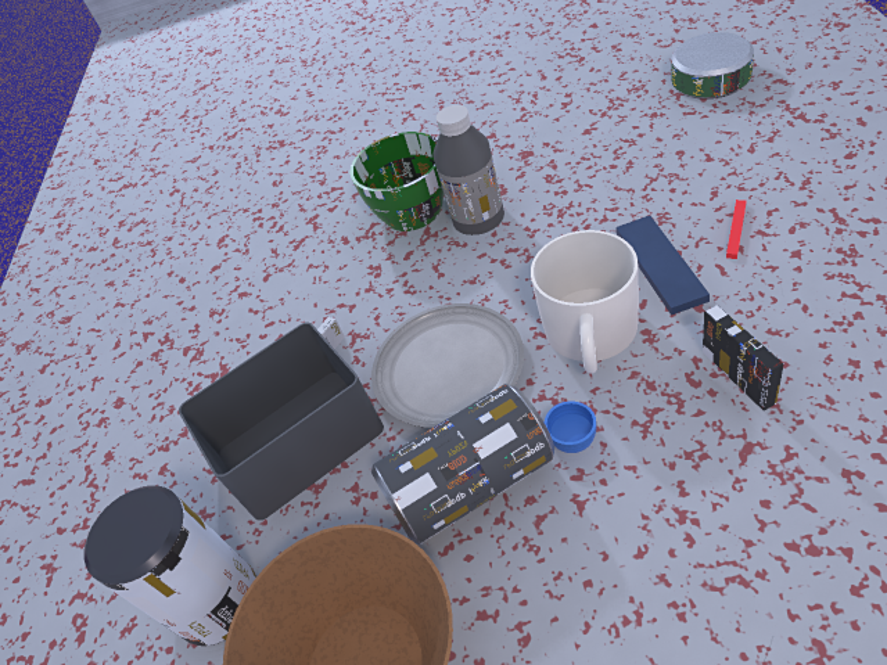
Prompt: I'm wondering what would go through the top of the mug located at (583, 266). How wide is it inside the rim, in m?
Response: 0.079

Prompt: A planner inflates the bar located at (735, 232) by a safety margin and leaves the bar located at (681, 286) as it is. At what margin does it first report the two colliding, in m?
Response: 0.036

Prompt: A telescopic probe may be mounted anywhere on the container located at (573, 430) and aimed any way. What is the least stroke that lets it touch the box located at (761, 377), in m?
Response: 0.108

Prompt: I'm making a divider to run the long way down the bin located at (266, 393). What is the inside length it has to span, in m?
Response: 0.124

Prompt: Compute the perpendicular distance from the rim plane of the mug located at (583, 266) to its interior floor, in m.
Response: 0.066

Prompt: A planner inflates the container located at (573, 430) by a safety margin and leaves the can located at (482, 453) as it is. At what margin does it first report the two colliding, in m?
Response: 0.006

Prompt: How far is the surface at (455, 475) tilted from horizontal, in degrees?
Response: 42

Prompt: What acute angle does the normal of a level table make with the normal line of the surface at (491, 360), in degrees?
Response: 0

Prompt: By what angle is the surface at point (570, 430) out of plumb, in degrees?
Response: 90

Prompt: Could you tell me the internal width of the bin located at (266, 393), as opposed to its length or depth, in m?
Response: 0.088

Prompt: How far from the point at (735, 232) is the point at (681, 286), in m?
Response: 0.083

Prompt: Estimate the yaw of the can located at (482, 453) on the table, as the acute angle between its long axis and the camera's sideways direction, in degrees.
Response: 29

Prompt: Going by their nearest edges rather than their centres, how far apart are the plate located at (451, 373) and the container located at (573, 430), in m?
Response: 0.041

